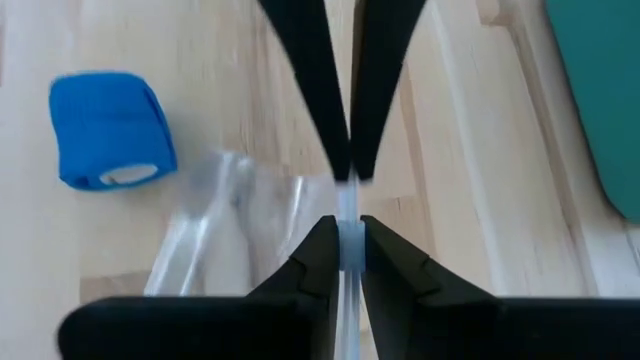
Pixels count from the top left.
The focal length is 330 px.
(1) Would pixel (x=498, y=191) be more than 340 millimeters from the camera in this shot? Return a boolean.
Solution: false
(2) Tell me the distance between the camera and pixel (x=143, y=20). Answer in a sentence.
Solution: The estimated depth of pixel (x=143, y=20) from the camera is 227 millimeters.
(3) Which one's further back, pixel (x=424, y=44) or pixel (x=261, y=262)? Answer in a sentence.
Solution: In this photo, of pixel (x=424, y=44) and pixel (x=261, y=262), the more distant one is pixel (x=424, y=44).
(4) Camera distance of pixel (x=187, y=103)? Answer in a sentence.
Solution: From where the picture was taken, pixel (x=187, y=103) is about 221 millimeters away.
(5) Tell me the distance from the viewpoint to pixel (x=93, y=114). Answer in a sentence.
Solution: The camera is separated from pixel (x=93, y=114) by 164 millimeters.
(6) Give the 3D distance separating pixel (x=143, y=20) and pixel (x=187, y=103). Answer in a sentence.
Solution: Going straight from pixel (x=143, y=20) to pixel (x=187, y=103) covers 70 millimeters.
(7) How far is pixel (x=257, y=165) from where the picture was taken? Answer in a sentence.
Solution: The image puts pixel (x=257, y=165) at a depth of 220 millimeters.
